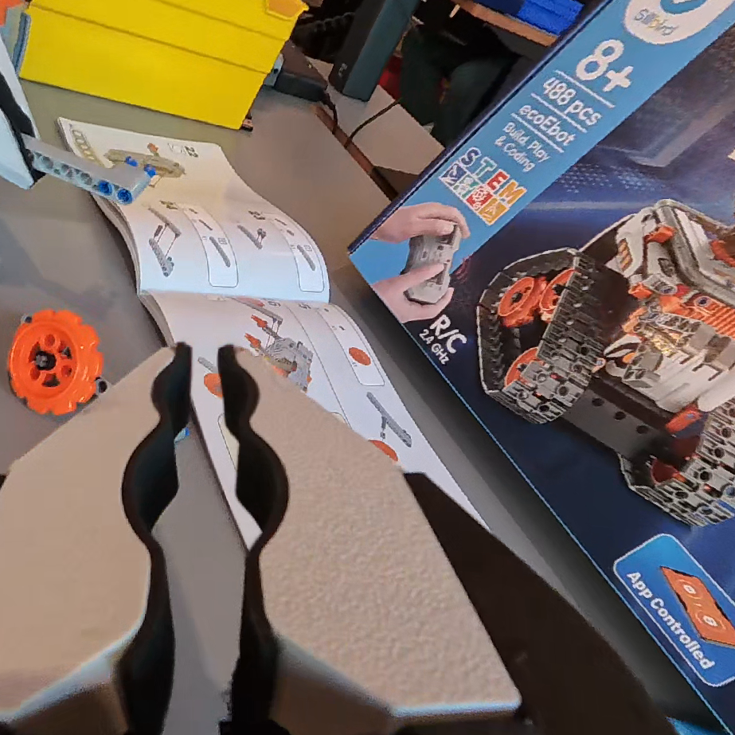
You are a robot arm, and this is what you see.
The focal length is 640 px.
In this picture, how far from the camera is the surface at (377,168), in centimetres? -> The depth is 62.4 centimetres.
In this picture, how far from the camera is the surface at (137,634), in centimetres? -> The depth is 6.6 centimetres.
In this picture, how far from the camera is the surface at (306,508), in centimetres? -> The depth is 8.8 centimetres.
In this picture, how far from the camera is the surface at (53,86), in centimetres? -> The depth is 43.9 centimetres.
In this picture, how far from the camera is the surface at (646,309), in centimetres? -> The depth is 32.1 centimetres.
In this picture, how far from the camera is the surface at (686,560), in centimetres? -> The depth is 28.7 centimetres.
